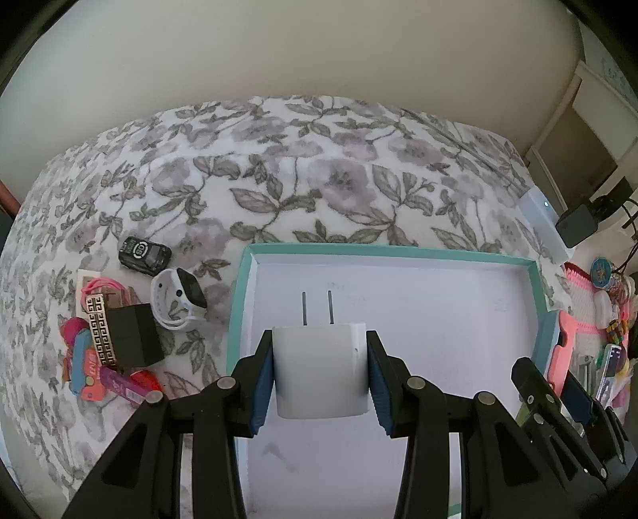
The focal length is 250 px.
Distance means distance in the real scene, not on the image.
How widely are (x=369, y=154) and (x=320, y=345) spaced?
0.819ft

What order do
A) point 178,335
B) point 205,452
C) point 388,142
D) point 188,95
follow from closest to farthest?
1. point 205,452
2. point 178,335
3. point 388,142
4. point 188,95

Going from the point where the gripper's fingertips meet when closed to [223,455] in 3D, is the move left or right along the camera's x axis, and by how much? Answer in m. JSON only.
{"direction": "left", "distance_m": 0.024}

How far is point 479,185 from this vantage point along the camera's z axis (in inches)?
10.17

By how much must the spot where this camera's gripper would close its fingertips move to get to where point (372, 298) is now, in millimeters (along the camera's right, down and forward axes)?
(45, -15, 68)

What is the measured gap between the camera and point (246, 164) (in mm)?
244

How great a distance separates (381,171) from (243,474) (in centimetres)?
31.4

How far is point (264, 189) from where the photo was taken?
0.243m

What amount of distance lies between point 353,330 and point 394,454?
13.9 centimetres

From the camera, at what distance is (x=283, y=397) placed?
9.6 centimetres

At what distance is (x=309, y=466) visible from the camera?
0.147m

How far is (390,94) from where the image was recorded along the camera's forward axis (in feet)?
1.088

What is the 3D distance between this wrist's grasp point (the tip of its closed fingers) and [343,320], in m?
0.064

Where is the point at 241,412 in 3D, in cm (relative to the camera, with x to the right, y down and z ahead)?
(-2.4, 4.4, 6.7)

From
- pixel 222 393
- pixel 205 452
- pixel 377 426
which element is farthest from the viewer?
pixel 377 426

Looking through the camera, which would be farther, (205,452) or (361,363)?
(361,363)

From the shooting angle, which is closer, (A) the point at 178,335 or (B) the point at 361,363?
(B) the point at 361,363

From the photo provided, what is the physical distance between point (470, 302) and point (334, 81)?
39.2cm

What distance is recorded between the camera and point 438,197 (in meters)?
0.239

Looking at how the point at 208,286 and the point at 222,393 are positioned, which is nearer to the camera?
the point at 222,393

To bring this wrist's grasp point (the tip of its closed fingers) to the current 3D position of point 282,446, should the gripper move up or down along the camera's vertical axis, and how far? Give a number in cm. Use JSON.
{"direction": "down", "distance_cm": 9.7}

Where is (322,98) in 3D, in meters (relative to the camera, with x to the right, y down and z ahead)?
(0.007, -0.283, 0.320)

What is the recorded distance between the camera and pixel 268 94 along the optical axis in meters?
0.342

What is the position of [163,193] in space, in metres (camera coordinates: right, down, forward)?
(-0.187, -0.098, 0.242)

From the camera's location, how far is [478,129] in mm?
320

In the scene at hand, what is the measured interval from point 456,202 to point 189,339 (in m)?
0.307

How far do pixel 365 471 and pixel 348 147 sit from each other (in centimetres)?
33.5
